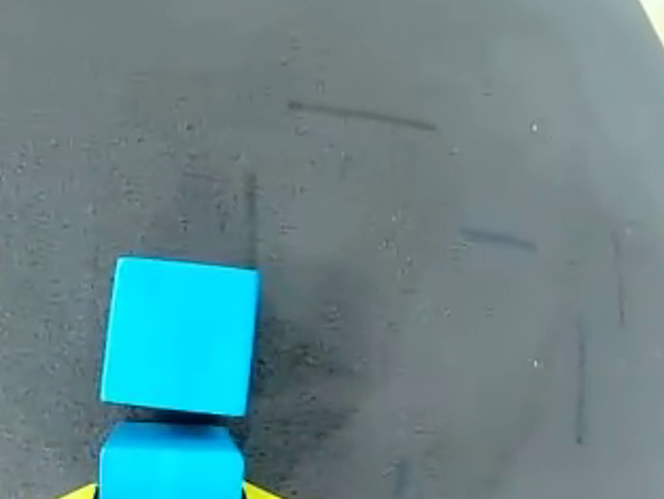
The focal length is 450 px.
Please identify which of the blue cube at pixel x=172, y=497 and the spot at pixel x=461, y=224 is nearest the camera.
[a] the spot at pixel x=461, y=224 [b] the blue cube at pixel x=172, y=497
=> [b]
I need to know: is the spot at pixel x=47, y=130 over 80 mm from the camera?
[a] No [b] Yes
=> [b]
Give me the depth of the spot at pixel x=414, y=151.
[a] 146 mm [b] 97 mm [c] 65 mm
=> [a]
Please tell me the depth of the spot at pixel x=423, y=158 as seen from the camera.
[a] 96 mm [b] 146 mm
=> [b]
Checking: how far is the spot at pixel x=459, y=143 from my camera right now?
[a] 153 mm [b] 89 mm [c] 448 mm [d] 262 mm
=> [a]
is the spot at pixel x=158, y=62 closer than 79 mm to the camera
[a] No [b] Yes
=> [a]
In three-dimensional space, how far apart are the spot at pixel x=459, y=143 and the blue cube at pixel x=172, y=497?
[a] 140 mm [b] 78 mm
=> [a]
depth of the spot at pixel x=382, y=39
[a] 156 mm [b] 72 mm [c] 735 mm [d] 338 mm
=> [a]
